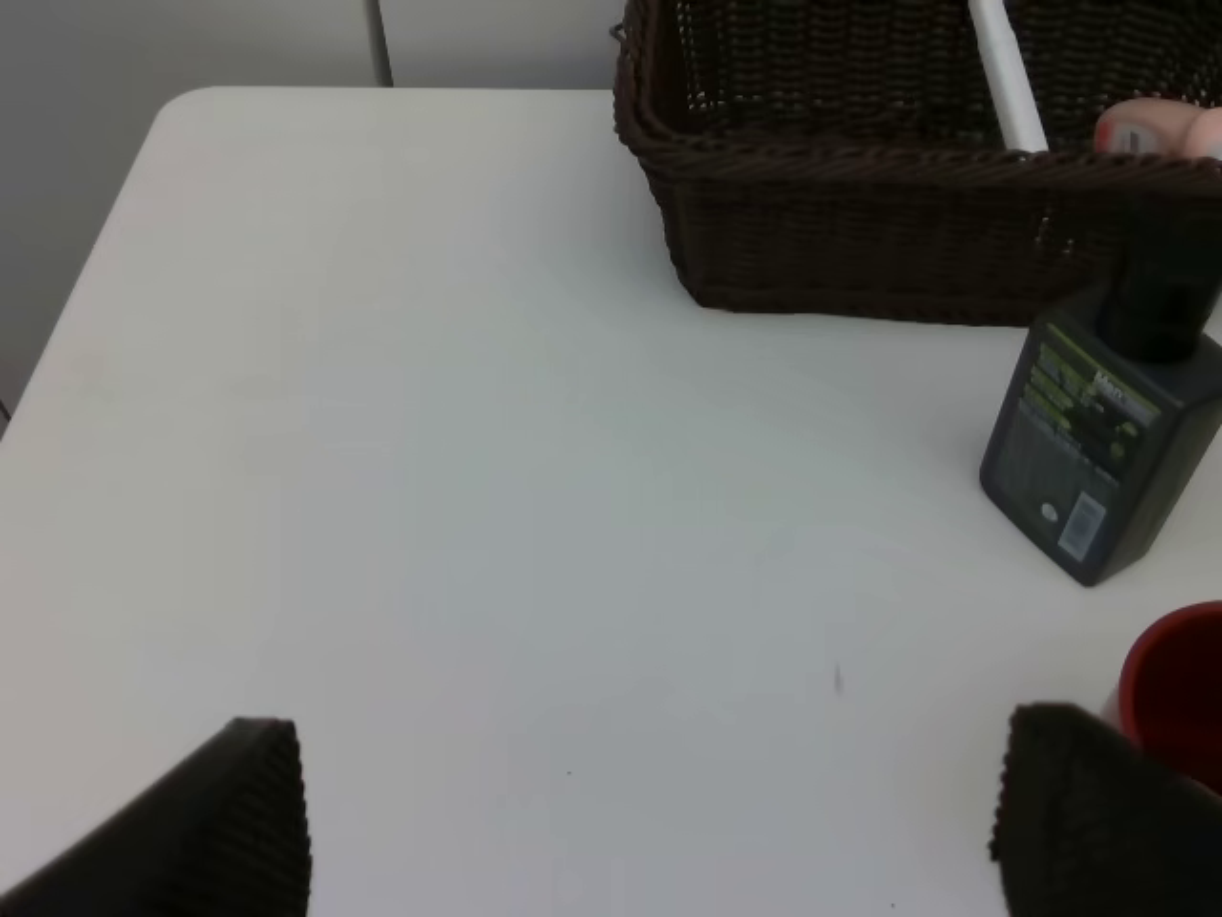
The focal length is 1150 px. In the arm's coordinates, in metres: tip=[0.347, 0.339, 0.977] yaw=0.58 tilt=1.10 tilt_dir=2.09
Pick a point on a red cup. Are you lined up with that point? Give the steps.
Red cup: pixel (1169, 688)
Spot straight below the gripper: below the image
Error right in the image: about 0.179 m
Error up in the image: about 0.115 m
Image right, in the arm's axes = (cos(yaw), sin(yaw)) = (cos(0.58), sin(0.58)) = (0.836, 0.548)
Image up, in the arm's axes = (-sin(yaw), cos(yaw)) = (-0.548, 0.836)
Move = error right * image right + error up * image up = 0.179 * (0.836, 0.548) + 0.115 * (-0.548, 0.836) = (0.087, 0.194) m
Goal = tip + move = (0.347, 0.339) + (0.087, 0.194) = (0.434, 0.533) m
Distance to move = sqrt(0.087^2 + 0.194^2) = 0.213 m
Lined up (within 0.02 m)? 0.213 >= 0.02, so no
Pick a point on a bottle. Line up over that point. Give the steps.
Bottle: pixel (1110, 419)
Spot straight below the gripper: below the image
Error right in the image: about 0.175 m
Error up in the image: about 0.200 m
Image right, in the arm's axes = (cos(yaw), sin(yaw)) = (cos(0.58), sin(0.58)) = (0.836, 0.548)
Image up, in the arm's axes = (-sin(yaw), cos(yaw)) = (-0.548, 0.836)
Move = error right * image right + error up * image up = 0.175 * (0.836, 0.548) + 0.200 * (-0.548, 0.836) = (0.037, 0.263) m
Goal = tip + move = (0.347, 0.339) + (0.037, 0.263) = (0.384, 0.602) m
Distance to move = sqrt(0.037^2 + 0.263^2) = 0.266 m
Lined up before moving (within 0.02 m)? 0.266 >= 0.02, so no
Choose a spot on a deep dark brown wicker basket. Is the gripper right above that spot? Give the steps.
Deep dark brown wicker basket: pixel (770, 190)
Spot straight below the gripper: below the image
Error right in the image: about 0.076 m
Error up in the image: about 0.322 m
Image right, in the arm's axes = (cos(yaw), sin(yaw)) = (cos(0.58), sin(0.58)) = (0.836, 0.548)
Image up, in the arm's axes = (-sin(yaw), cos(yaw)) = (-0.548, 0.836)
Move = error right * image right + error up * image up = 0.076 * (0.836, 0.548) + 0.322 * (-0.548, 0.836) = (-0.113, 0.311) m
Goal = tip + move = (0.347, 0.339) + (-0.113, 0.311) = (0.234, 0.650) m
Distance to move = sqrt((-0.113)^2 + 0.311^2) = 0.331 m
Lined up (within 0.02 m)? 0.331 >= 0.02, so no
